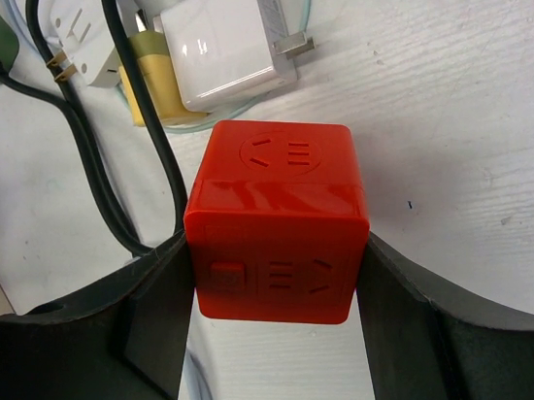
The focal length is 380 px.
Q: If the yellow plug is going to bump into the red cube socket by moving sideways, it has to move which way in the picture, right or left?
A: Right
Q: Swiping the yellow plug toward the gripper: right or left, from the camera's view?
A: Right
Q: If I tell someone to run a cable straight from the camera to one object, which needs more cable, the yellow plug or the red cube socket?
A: The yellow plug
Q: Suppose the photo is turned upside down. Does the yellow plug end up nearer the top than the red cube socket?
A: No
